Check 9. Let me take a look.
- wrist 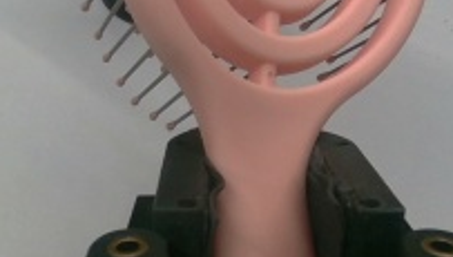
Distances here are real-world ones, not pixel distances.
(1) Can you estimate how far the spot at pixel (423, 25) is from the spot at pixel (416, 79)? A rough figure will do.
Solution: About 4 centimetres.
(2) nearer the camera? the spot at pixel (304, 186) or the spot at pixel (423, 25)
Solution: The spot at pixel (304, 186).
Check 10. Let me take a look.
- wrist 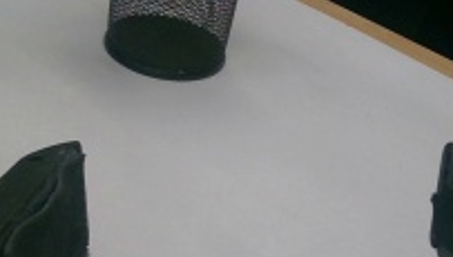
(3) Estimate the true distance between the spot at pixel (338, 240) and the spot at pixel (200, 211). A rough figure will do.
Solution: About 7 centimetres.
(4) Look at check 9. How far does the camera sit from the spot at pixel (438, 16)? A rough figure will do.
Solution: About 26 centimetres.
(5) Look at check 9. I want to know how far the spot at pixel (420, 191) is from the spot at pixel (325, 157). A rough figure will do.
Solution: About 11 centimetres.
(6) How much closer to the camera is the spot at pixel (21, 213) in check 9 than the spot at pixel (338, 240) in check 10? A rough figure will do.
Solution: 4 centimetres.
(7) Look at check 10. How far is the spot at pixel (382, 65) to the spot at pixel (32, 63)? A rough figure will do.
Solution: About 27 centimetres.
